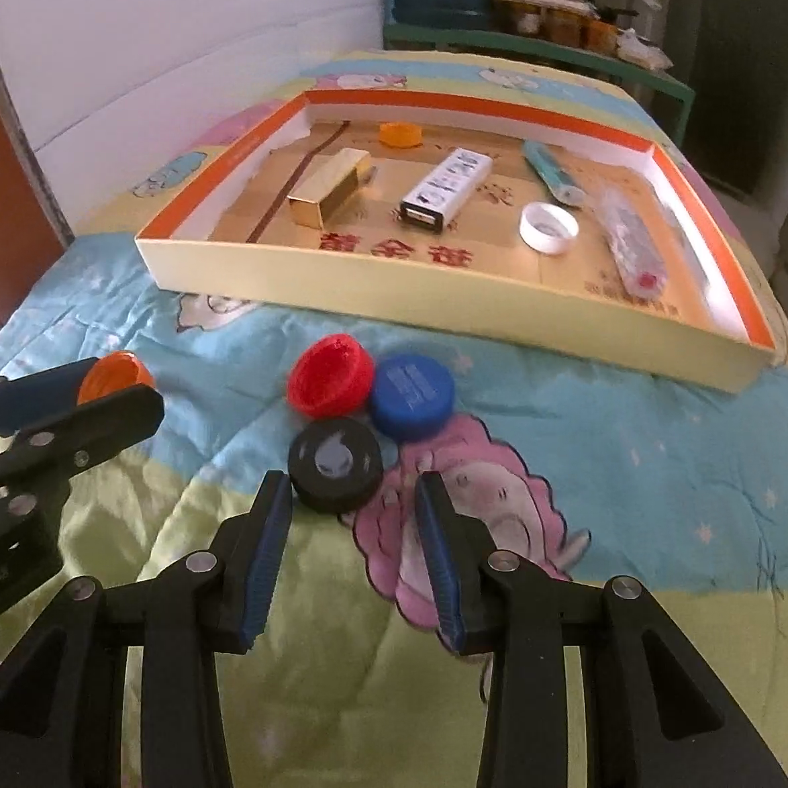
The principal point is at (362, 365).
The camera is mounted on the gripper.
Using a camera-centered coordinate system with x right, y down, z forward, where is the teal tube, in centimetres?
12.1, -12.5, 21.6

